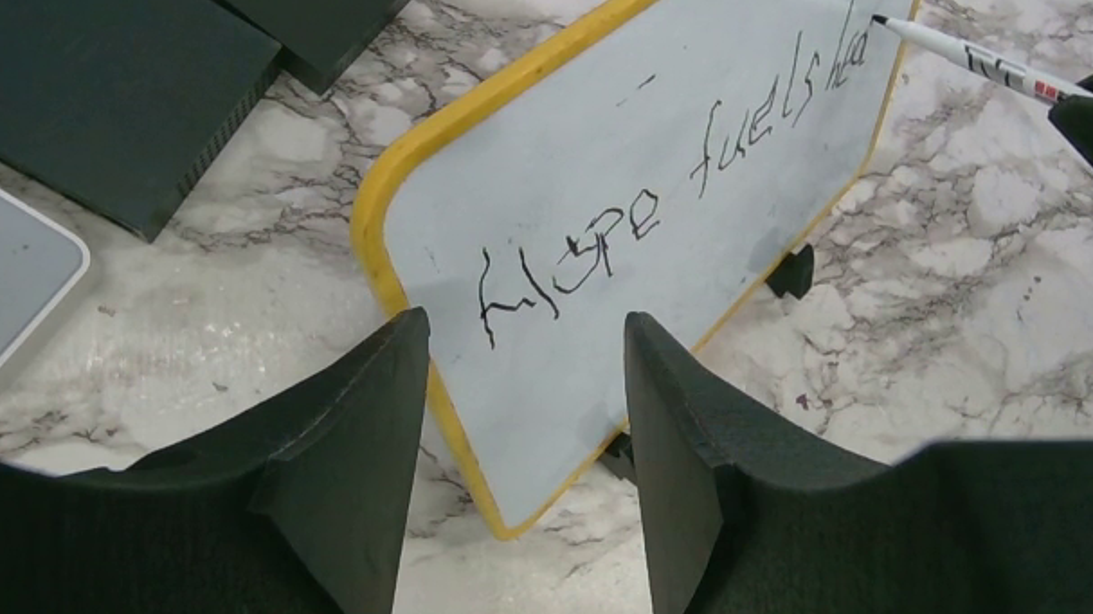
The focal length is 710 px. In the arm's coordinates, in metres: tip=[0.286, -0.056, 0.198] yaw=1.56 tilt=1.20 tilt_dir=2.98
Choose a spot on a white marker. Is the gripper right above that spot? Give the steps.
White marker: pixel (980, 60)
Spot straight below the gripper: (467, 359)
Offset right in the picture ≈ 0.200 m
Offset up in the picture ≈ 0.123 m
Picture right, in the arm's axes = (cos(yaw), sin(yaw)) = (cos(1.56), sin(1.56)) = (0.011, 1.000)
Picture up, in the arm's axes = (-sin(yaw), cos(yaw)) = (-1.000, 0.011)
Move = offset right × picture right + offset up × picture up = 0.200 × (0.011, 1.000) + 0.123 × (-1.000, 0.011) = (-0.121, 0.201) m
New position = tip + move = (0.286, -0.056) + (-0.121, 0.201) = (0.165, 0.145) m
Distance to move = √((-0.121)² + 0.201²) = 0.235 m
Lined up (within 0.02 m)? 0.235 ≥ 0.02, so no
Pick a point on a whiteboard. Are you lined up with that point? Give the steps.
Whiteboard: pixel (641, 168)
Spot straight below the gripper: (467, 359)
Offset right in the picture ≈ 0.050 m
Offset up in the picture ≈ 0.059 m
Picture right, in the arm's axes = (cos(yaw), sin(yaw)) = (cos(1.56), sin(1.56)) = (0.011, 1.000)
Picture up, in the arm's axes = (-sin(yaw), cos(yaw)) = (-1.000, 0.011)
Move = offset right × picture right + offset up × picture up = 0.050 × (0.011, 1.000) + 0.059 × (-1.000, 0.011) = (-0.058, 0.051) m
New position = tip + move = (0.286, -0.056) + (-0.058, 0.051) = (0.228, -0.005) m
Distance to move = √((-0.058)² + 0.051²) = 0.077 m
Lined up (within 0.02 m)? 0.077 ≥ 0.02, so no
